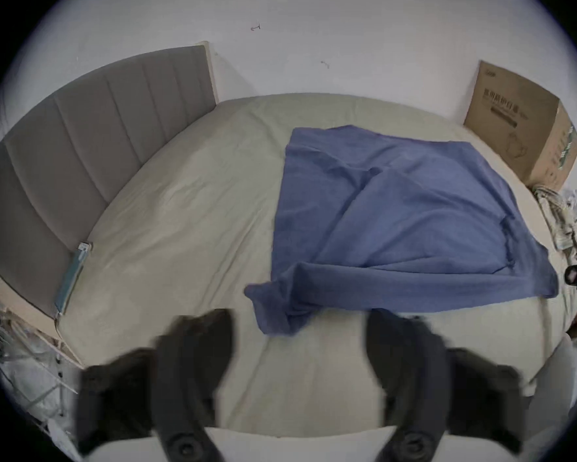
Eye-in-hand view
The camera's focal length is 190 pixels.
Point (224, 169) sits 34cm from the camera.
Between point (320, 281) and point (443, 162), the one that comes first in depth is point (320, 281).
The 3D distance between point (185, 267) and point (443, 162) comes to 56cm.
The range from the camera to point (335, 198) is 26cm.
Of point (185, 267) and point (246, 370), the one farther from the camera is point (185, 267).
